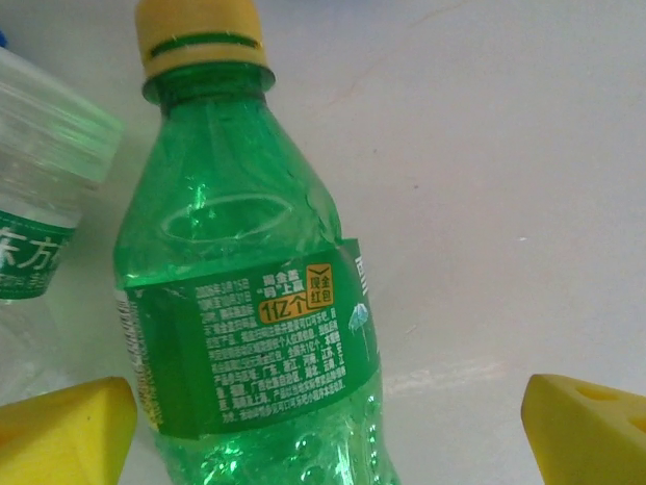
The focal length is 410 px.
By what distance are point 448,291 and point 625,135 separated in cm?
9.7

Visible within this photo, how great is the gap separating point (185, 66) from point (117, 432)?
0.080m

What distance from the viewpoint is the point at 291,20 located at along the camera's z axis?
13.5 centimetres

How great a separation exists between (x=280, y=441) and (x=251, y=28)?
90 mm

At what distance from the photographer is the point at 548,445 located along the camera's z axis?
8.5cm

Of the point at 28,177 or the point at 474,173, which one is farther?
the point at 474,173

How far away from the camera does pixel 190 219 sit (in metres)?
0.082

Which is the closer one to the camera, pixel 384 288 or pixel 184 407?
pixel 184 407

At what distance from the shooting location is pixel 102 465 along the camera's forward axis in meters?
0.082

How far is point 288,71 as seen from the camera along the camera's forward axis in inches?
5.33

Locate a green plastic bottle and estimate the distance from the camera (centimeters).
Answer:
(248,350), 7.7 centimeters

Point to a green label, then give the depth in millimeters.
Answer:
[27, 252], 89 millimeters

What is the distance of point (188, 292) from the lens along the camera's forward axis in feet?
0.250

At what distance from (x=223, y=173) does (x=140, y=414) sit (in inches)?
3.56

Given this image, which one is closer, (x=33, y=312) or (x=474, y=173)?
(x=33, y=312)

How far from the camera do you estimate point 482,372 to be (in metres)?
0.152

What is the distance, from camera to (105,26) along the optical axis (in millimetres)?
124

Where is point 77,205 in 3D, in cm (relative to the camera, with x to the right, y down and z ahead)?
(-6.0, -0.9, 9.9)

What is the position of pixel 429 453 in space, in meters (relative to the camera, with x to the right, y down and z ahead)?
(0.039, 0.077, 0.149)
